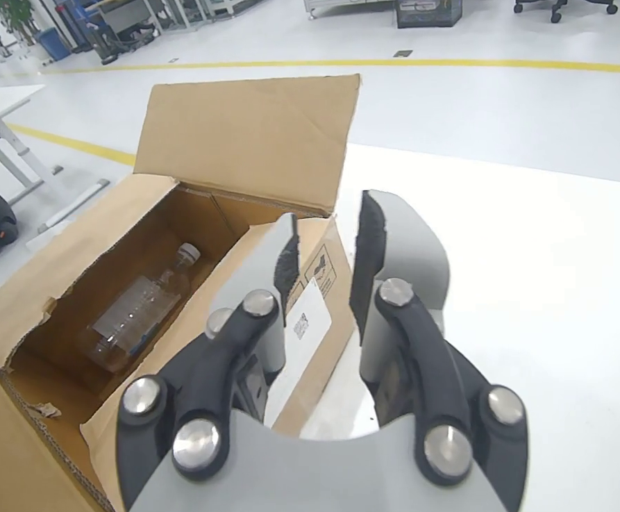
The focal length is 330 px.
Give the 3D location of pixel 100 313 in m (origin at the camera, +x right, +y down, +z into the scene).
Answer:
(-0.258, 0.070, 0.424)

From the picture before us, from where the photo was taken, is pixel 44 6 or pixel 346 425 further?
pixel 44 6

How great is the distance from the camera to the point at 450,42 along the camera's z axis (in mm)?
2148

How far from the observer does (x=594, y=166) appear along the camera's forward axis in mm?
1185

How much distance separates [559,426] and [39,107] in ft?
16.62

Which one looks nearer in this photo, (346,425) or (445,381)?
(445,381)

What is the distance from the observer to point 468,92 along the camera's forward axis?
67.45 inches

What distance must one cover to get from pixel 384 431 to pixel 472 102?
78.08 inches

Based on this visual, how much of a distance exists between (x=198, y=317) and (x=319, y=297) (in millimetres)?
100

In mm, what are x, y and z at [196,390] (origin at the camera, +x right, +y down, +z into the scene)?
(-22, 26, 67)

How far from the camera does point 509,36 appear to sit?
6.536 feet

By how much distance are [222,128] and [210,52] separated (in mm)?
3792

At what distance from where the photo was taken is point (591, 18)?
1891 millimetres

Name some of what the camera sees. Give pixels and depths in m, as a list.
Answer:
- bottle (138, 311): 0.430 m

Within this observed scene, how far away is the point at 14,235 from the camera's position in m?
1.89

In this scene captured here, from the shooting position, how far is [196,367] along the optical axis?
73mm

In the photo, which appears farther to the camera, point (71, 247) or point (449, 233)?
point (449, 233)

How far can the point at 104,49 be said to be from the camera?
421.8 cm
